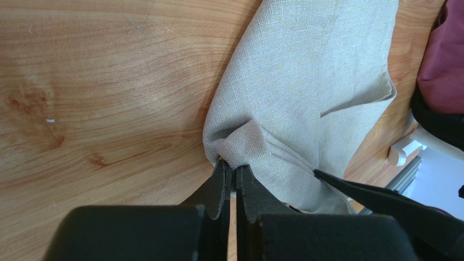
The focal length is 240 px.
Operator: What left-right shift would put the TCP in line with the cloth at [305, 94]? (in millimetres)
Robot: The left/right gap between the gripper fingers and the cloth at [305, 94] measures 58 mm to the right.
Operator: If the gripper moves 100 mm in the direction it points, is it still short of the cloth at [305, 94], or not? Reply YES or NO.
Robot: NO
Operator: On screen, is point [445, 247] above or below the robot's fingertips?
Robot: Point [445, 247] appears below the robot's fingertips in the image.
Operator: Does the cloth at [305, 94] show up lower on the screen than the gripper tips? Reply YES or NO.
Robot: NO.
